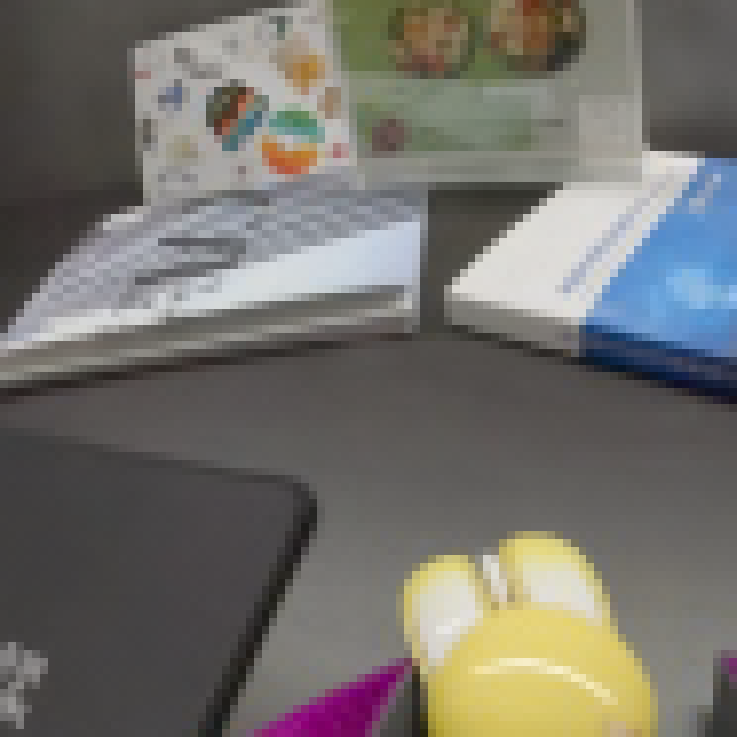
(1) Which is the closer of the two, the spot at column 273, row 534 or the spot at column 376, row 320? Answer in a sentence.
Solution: Of the spot at column 273, row 534 and the spot at column 376, row 320, the one in front from the camera's view is the spot at column 273, row 534.
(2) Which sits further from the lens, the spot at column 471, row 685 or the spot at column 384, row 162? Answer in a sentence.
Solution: Between the spot at column 384, row 162 and the spot at column 471, row 685, the greater distance from the camera belongs to the spot at column 384, row 162.
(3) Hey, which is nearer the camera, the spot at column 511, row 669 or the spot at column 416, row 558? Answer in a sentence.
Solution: When the spot at column 511, row 669 and the spot at column 416, row 558 are compared by distance to the camera, the closer is the spot at column 511, row 669.
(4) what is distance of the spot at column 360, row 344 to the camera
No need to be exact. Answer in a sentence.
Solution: Looking through the camera, the spot at column 360, row 344 is about 0.36 meters away.
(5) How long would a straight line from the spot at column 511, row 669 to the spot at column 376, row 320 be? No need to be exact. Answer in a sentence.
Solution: As the crow flies, the spot at column 511, row 669 to the spot at column 376, row 320 is 0.22 meters.
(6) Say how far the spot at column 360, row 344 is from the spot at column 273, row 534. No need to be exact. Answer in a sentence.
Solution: The actual distance between the spot at column 360, row 344 and the spot at column 273, row 534 is close to 0.13 meters.
